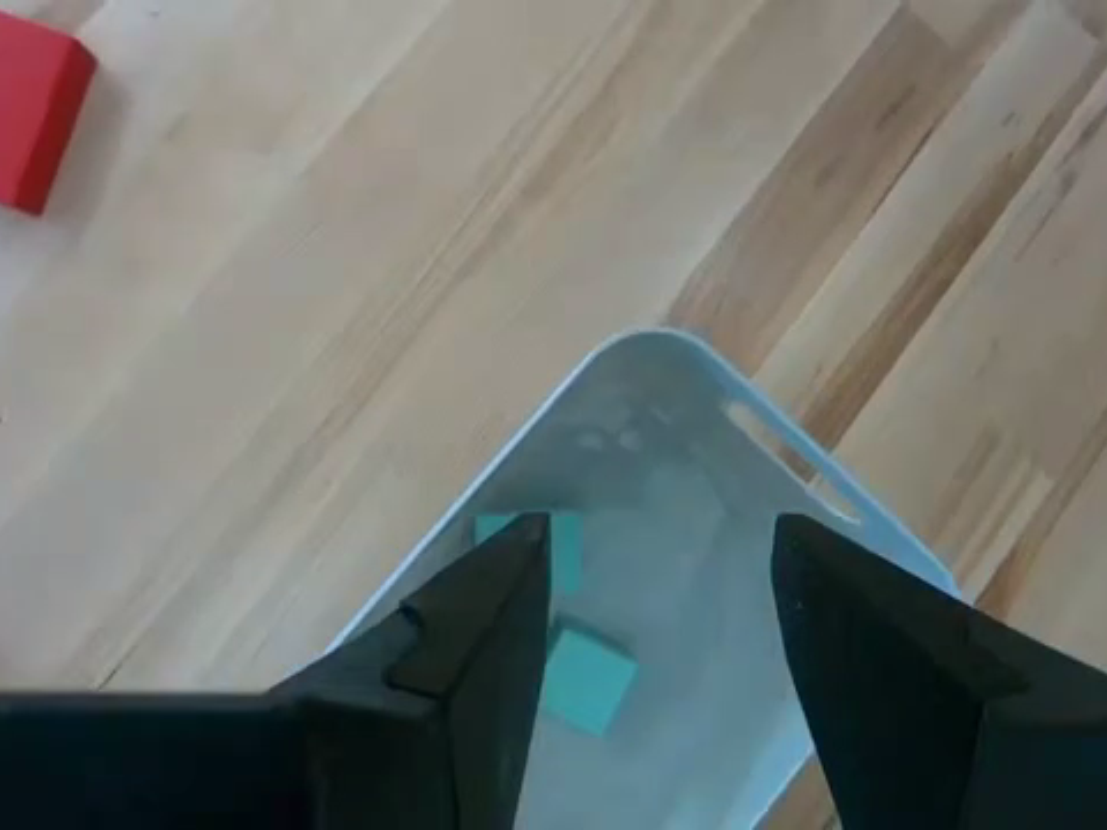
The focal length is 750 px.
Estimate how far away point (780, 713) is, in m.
0.26
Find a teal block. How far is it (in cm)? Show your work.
Position in the image: (589, 669)
Endpoints: (566, 719), (601, 644)
Apparent size = √((601 - 566)² + (719 - 644)²) = 83 px
Physical size ≈ 2.9 cm
Distance from the camera = focal length × physical size / apparent size = 750 × 2.9 / 83 = 26.2 cm
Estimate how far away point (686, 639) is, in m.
0.29
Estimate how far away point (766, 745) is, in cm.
25.7
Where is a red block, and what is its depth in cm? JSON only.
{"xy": [5, 125], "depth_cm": 24.2}
